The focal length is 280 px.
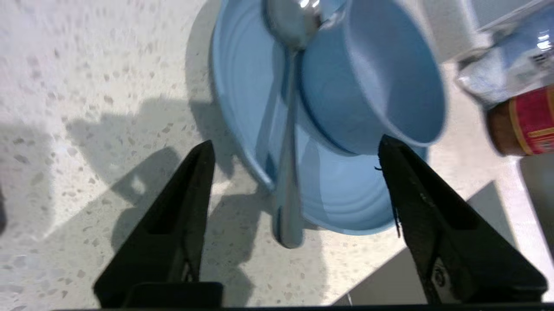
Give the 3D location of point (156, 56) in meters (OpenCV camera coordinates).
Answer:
(-0.067, -0.057, 0.157)

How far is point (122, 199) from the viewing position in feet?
0.437

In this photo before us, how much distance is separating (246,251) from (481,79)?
374 mm

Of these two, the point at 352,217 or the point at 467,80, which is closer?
the point at 352,217

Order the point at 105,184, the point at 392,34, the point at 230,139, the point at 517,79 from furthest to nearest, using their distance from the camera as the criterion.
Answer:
the point at 517,79 → the point at 392,34 → the point at 230,139 → the point at 105,184

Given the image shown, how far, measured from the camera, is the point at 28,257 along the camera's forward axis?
11.1 centimetres

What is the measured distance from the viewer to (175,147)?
0.501 feet

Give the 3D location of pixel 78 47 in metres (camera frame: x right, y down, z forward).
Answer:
(-0.097, -0.054, 0.136)

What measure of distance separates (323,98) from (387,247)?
0.137m

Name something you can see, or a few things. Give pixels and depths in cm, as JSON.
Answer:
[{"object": "silver spoon", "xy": [289, 172], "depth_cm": 15.0}, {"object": "plate", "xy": [346, 207], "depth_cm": 19.3}, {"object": "bowl", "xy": [389, 86], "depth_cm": 24.5}, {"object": "red-labelled jar", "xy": [520, 125], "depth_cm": 36.4}]

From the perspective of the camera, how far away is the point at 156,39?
159 mm

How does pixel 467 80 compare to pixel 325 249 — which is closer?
pixel 325 249

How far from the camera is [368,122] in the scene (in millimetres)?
166

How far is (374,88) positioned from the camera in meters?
0.247

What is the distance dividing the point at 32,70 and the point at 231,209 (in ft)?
0.376

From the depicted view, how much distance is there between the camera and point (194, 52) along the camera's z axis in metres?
0.170

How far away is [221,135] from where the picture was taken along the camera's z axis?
0.556ft

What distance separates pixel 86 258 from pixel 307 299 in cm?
12.5
